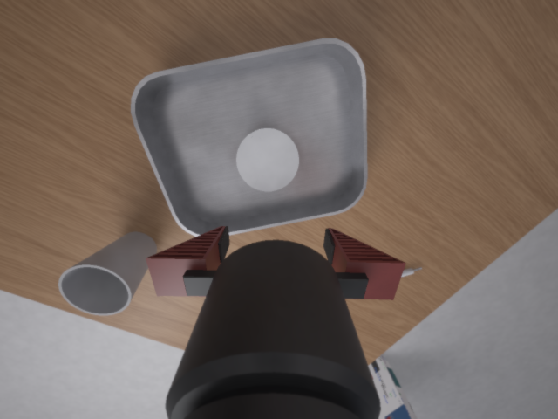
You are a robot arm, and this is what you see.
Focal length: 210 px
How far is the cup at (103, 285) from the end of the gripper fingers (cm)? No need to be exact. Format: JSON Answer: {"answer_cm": 29}
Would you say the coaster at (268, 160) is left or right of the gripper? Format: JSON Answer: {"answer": "left"}
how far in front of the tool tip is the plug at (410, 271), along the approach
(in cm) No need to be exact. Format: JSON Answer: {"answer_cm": 17}
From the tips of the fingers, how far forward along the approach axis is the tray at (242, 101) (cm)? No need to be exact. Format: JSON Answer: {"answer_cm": 16}
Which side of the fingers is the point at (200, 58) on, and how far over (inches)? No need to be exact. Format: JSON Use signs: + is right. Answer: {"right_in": -4}
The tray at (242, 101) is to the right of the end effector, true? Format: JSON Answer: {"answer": false}
